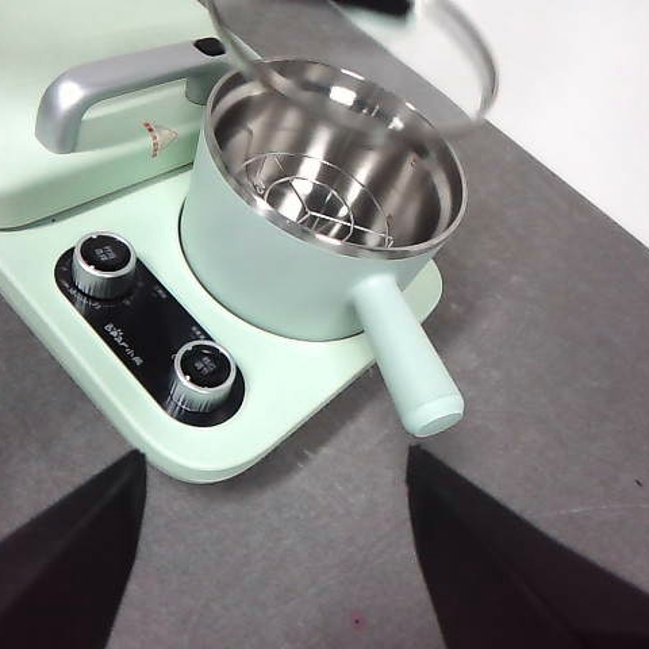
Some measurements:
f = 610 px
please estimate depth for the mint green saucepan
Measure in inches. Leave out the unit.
16.0
